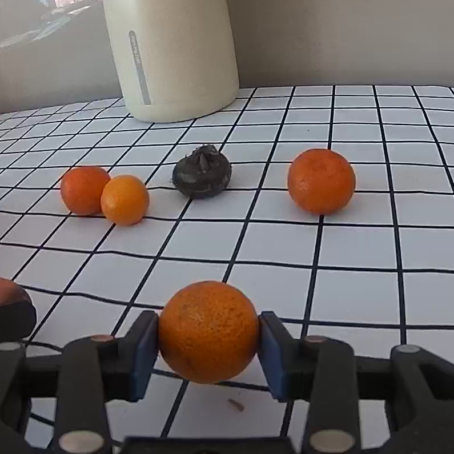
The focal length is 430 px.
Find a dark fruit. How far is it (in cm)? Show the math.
Pixel: (204, 173)
Opposite edges: (179, 190), (226, 158)
Size in pixels = √((226 - 179)² + (190 - 158)²) = 57 px
Real size ≈ 4.1 cm
Distance = focal length × real size / size in pixels = 430 × 4.1 / 57 = 30.9 cm
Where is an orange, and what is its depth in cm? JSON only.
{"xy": [207, 325], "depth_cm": 12.5}
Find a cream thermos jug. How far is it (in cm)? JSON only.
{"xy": [166, 11], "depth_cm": 38.4}
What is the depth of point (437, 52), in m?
0.435
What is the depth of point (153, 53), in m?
0.404
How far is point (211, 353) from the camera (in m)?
0.123
